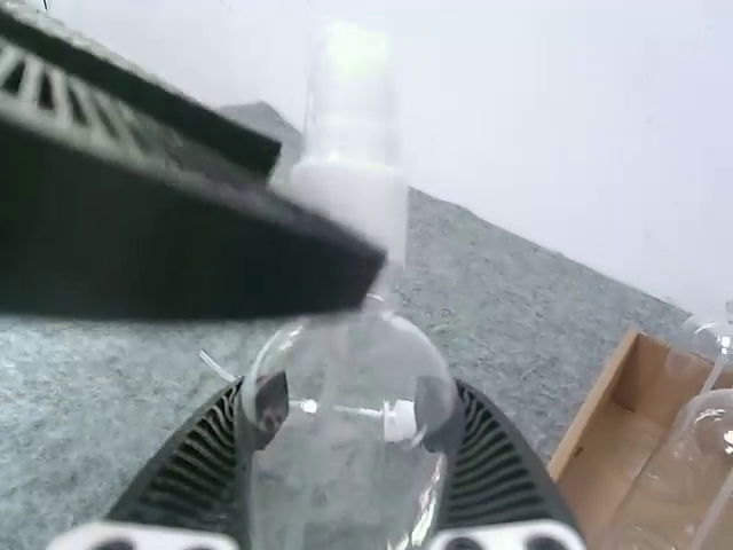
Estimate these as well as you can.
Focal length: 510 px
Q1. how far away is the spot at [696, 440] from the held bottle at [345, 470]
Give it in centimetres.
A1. 14.3 cm

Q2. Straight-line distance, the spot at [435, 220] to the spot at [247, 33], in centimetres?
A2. 37.7 cm

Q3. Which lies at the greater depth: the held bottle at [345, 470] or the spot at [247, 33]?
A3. The spot at [247, 33]

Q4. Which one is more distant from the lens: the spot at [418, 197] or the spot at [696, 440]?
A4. The spot at [418, 197]

